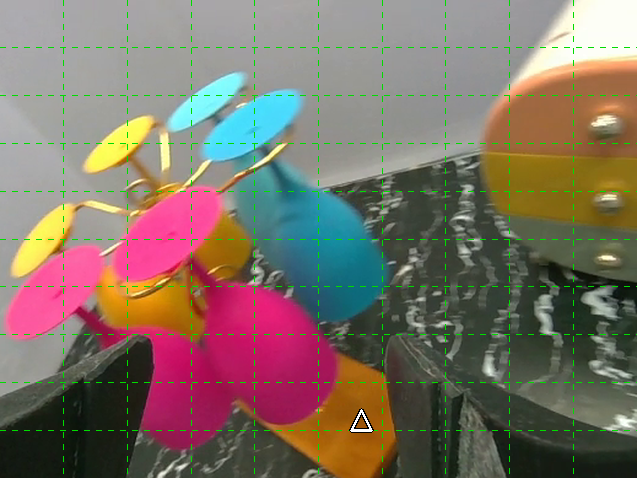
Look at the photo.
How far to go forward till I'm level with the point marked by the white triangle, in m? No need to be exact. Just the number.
0.13

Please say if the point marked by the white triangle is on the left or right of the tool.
right

